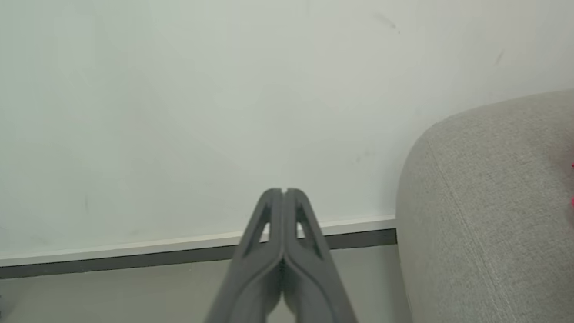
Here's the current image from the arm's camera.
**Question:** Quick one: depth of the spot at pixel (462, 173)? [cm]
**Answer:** Along the camera's viewing axis, the spot at pixel (462, 173) is 36.1 centimeters out.

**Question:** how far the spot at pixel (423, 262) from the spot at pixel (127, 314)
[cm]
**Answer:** The vector from the spot at pixel (423, 262) to the spot at pixel (127, 314) has a length of 62.9 centimeters.

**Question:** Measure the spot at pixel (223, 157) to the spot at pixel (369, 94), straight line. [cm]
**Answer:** The distance separating the spot at pixel (223, 157) and the spot at pixel (369, 94) is roughly 28.0 centimeters.

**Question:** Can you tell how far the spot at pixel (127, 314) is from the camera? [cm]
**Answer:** From the lens, the spot at pixel (127, 314) is about 73.8 centimeters away.

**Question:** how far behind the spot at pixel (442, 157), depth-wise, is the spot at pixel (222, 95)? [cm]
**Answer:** The spot at pixel (222, 95) sits deeper in the scene than the spot at pixel (442, 157), by 22.4 centimeters.

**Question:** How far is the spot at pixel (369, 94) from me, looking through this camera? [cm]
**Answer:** The distance between the lens and the spot at pixel (369, 94) is 59.8 centimeters.

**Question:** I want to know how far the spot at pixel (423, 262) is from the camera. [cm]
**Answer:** In this image, the depth of the spot at pixel (423, 262) is roughly 35.9 centimeters.

